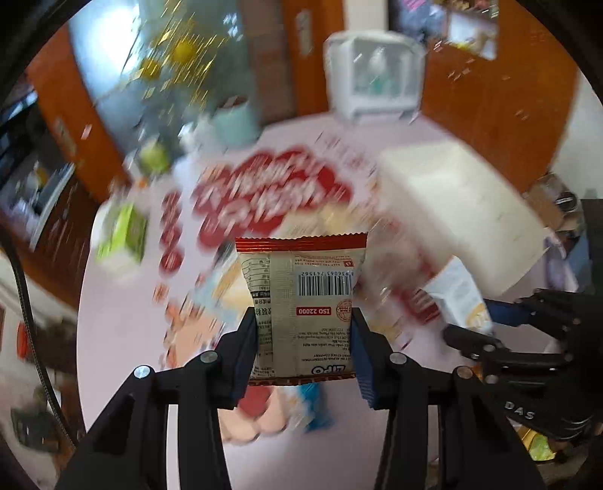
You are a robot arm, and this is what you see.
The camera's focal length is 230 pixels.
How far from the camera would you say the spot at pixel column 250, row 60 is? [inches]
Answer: 19.8
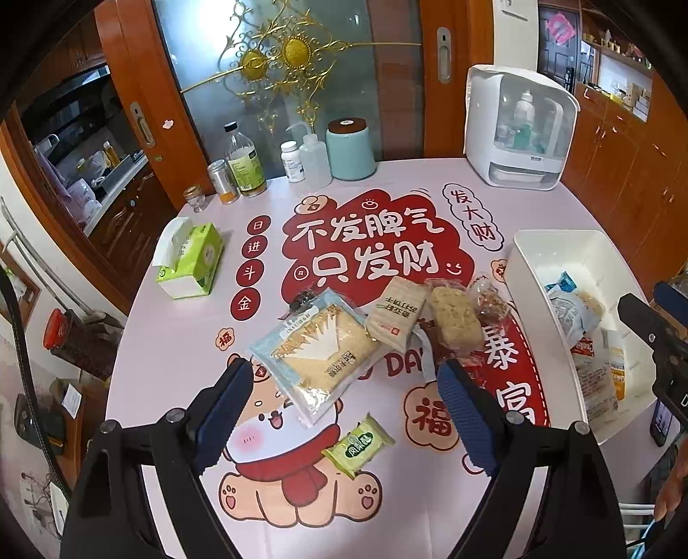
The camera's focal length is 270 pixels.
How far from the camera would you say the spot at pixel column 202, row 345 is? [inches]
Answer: 15.1
